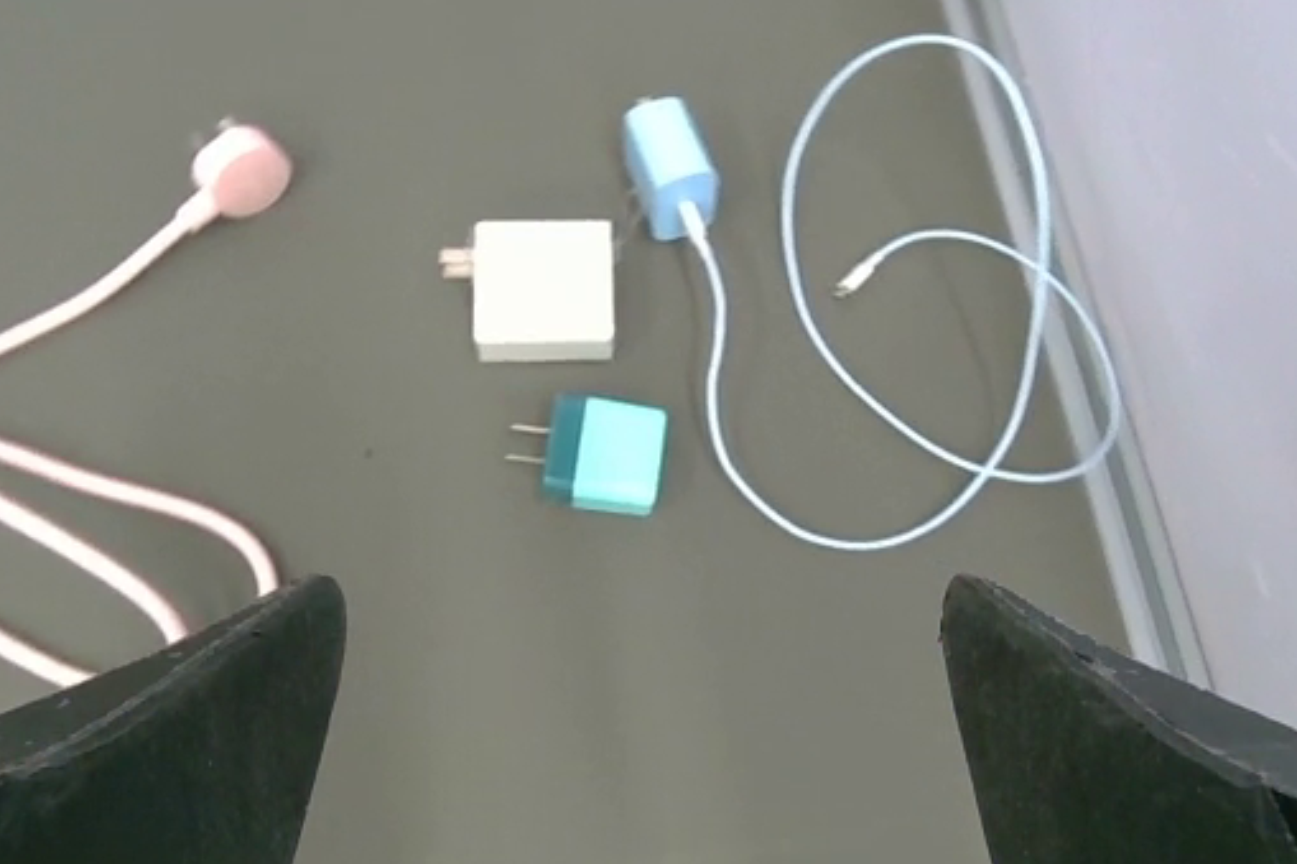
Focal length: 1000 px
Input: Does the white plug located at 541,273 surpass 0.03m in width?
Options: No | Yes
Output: Yes
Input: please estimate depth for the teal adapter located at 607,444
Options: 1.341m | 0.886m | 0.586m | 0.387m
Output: 0.387m
